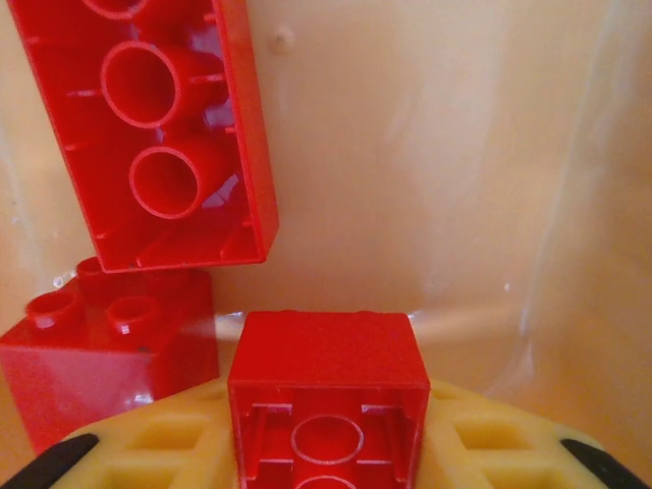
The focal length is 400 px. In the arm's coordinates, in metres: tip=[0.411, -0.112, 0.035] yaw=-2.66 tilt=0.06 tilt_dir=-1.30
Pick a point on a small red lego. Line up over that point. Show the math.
Small red lego: pixel (329, 389)
Where the gripper would land: (326, 393)
Gap right in the picture ≈ 0.001 m
Gap up in the picture ≈ 0.017 m
Picture right, in the arm's axes = (cos(yaw), sin(yaw)) = (cos(-2.66), sin(-2.66)) = (-0.886, -0.463)
Picture up, in the arm's axes = (-sin(yaw), cos(yaw)) = (0.463, -0.886)
Move = gap right * picture right + gap up * picture up = 0.001 * (-0.886, -0.463) + 0.017 * (0.463, -0.886) = (0.007, -0.016) m
Target = tip + move = (0.411, -0.112) + (0.007, -0.016) = (0.418, -0.128) m
Length of the move = sqrt(0.007^2 + (-0.016)^2) = 0.017 m
Lined up already (within 0.02 m)? 0.017 < 0.02, so yes
